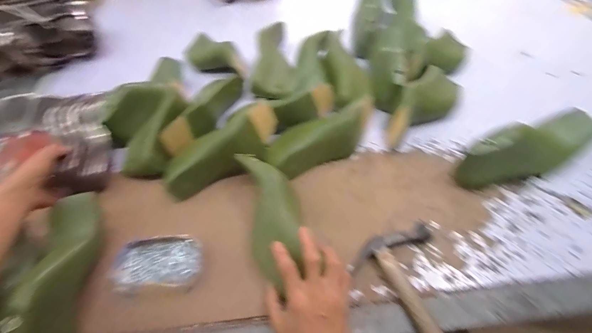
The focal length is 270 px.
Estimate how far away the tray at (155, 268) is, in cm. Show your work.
Opposite edges: (111, 267), (203, 261)
Physical size ≈ 13.8 cm
Size in the image = √((203 - 111)² + (267 - 261)²) = 92 px
Distance from the camera = focal length × physical size / size in the image = 270 × 13.8 / 92 = 40.5 cm
